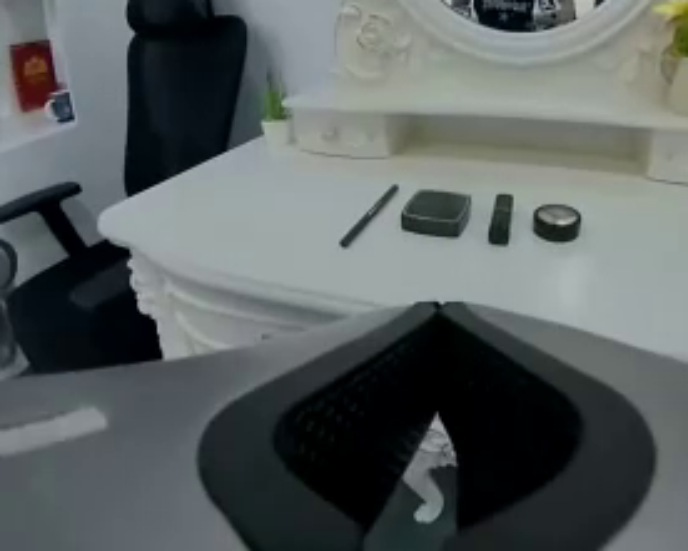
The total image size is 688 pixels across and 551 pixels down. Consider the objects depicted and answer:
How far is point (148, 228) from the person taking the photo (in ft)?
1.565

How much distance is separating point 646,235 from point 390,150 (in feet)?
1.258

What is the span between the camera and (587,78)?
16.66 inches

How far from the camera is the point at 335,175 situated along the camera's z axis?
0.536 meters

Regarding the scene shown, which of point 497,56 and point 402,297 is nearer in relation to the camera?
point 402,297

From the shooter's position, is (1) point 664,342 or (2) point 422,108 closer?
(1) point 664,342

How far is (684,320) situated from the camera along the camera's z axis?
22.7 centimetres

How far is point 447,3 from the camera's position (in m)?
0.461

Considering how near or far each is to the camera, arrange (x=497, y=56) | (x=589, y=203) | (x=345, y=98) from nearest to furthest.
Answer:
1. (x=589, y=203)
2. (x=497, y=56)
3. (x=345, y=98)

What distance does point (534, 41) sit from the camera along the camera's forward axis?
420 mm

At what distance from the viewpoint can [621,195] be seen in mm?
372

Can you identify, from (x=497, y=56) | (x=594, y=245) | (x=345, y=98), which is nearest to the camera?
(x=594, y=245)

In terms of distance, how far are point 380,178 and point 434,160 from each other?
0.096 m

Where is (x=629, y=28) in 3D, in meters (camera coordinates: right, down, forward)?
(0.393, -0.318, 0.342)

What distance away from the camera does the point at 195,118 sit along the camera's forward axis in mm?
828

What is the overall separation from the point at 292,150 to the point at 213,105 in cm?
28.8

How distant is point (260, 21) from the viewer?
750 millimetres

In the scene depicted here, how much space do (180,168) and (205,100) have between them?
184 mm

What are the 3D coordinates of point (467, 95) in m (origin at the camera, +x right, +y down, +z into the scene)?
(0.179, -0.261, 0.495)

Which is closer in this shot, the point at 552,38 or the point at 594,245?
the point at 594,245

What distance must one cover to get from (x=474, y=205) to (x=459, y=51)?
0.899ft

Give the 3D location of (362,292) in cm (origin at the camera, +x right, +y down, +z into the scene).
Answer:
(1.5, 1.5, 33.4)

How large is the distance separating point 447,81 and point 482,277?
386mm
